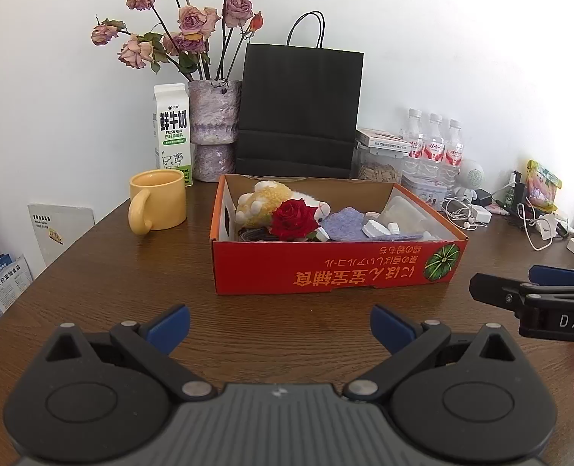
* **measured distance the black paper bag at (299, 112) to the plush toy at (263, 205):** 300 mm
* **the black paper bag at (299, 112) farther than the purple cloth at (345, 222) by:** 164 mm
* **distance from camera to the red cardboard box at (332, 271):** 307 mm
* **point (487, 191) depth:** 709 mm
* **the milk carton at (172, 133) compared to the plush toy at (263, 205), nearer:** the plush toy
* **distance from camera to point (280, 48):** 511 mm
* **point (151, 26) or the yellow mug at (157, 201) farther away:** point (151, 26)
